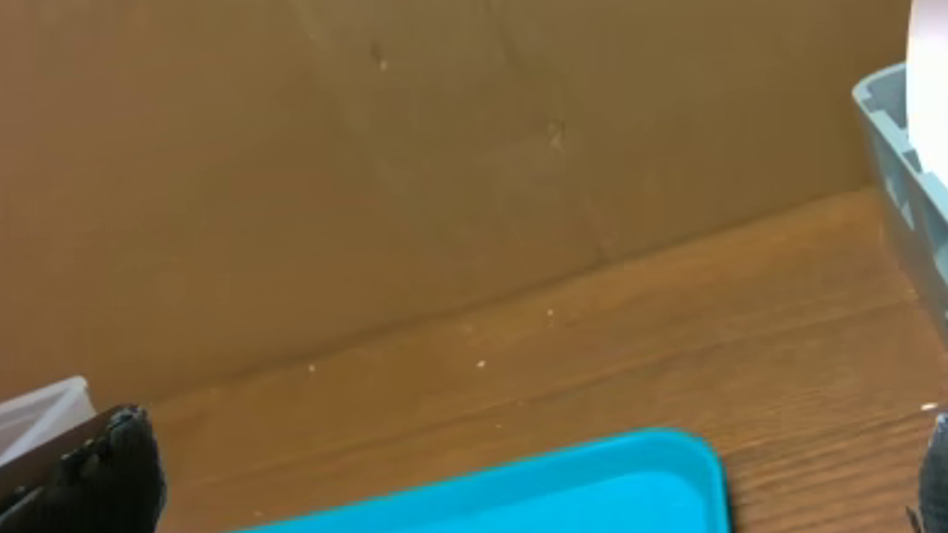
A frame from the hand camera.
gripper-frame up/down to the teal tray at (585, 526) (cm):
26 down
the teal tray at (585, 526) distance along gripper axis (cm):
21
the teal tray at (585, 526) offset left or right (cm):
2 right
